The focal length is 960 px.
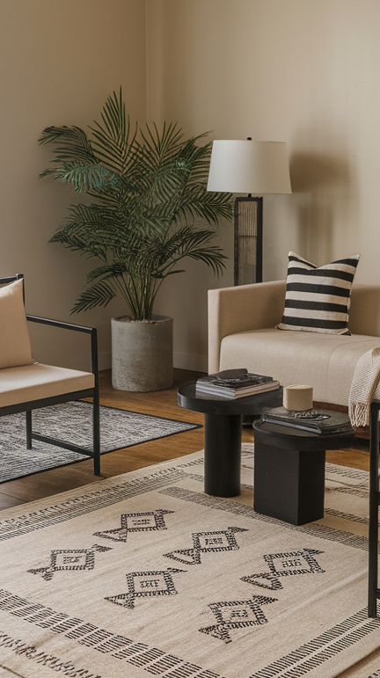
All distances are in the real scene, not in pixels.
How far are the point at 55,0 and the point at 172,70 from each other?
0.92 m

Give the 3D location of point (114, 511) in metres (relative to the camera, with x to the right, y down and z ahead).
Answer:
(-0.30, 0.69, 3.81)

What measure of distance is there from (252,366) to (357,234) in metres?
1.22

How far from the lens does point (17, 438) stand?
16.4 ft

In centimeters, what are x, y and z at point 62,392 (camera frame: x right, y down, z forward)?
(-55, 23, 417)

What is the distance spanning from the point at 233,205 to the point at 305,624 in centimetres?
374

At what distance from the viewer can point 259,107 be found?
618 centimetres

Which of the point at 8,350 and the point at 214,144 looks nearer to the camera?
the point at 8,350

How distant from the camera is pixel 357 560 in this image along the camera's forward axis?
3260 millimetres

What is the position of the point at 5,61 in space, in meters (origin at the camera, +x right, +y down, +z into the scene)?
(-1.08, -1.62, 5.86)

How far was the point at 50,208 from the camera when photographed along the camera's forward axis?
20.4 ft

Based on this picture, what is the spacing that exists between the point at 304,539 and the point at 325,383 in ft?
4.66

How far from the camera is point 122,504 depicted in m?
3.89

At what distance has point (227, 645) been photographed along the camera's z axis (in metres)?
2.65

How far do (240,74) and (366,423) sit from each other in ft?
9.03

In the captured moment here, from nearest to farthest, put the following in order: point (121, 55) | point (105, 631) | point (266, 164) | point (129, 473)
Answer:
1. point (105, 631)
2. point (129, 473)
3. point (266, 164)
4. point (121, 55)

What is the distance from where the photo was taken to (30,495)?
4048mm

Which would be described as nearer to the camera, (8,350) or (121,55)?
(8,350)

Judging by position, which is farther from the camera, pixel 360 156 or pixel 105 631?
pixel 360 156

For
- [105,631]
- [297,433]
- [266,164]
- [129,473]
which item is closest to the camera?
[105,631]

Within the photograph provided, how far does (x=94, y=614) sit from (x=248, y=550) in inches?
28.4

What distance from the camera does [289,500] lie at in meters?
3.66

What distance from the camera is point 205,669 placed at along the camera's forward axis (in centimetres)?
251
